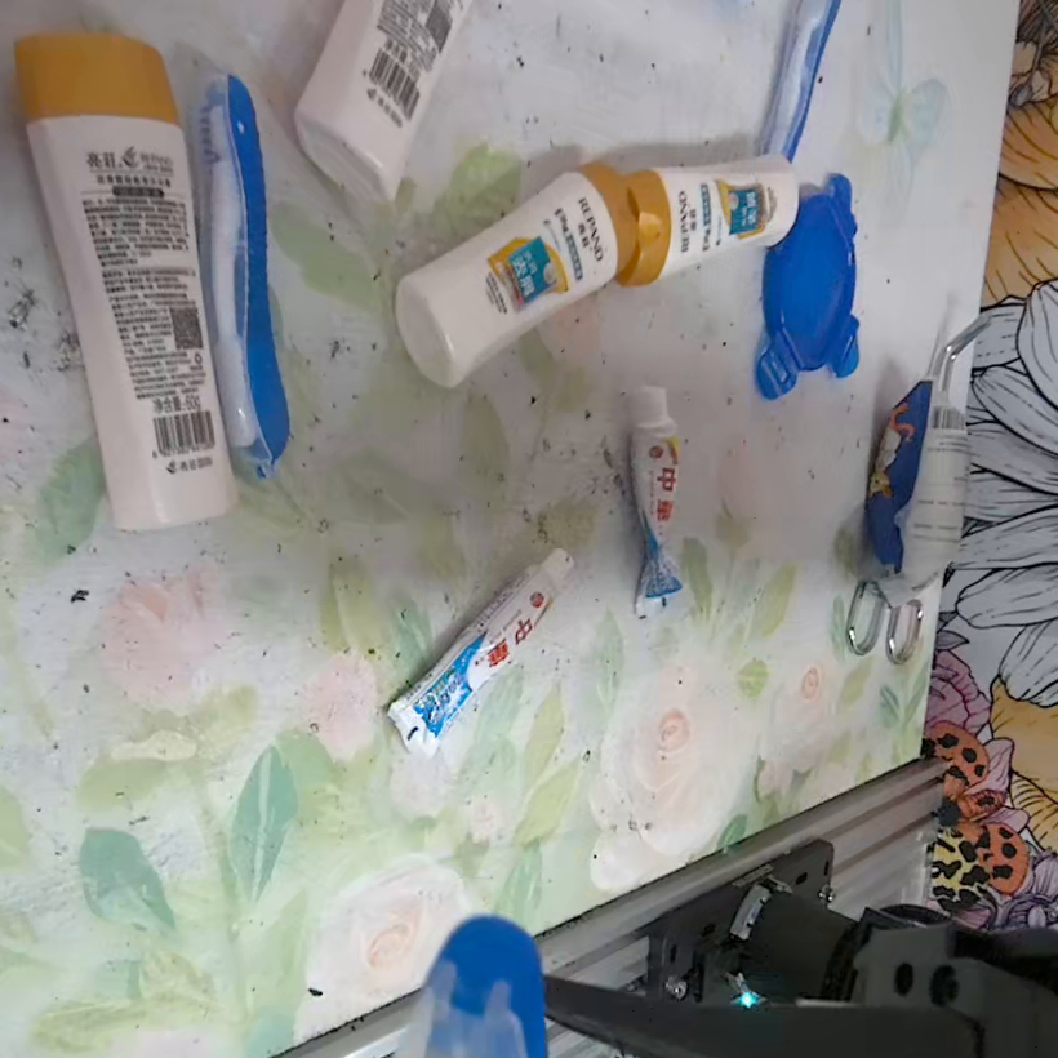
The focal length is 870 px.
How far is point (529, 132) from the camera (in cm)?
34.5
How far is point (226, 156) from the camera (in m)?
0.256
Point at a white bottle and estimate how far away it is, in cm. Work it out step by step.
Position in the image: (124, 288)
Edges: (68, 289), (199, 260)
Size in pixels = √((199 - 68)² + (289 - 260)²) = 134 px
Physical size ≈ 3.6 cm
Depth = focal length × physical size / size in pixels = 870 × 3.6 / 134 = 23.4 cm
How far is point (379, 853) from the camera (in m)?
0.352
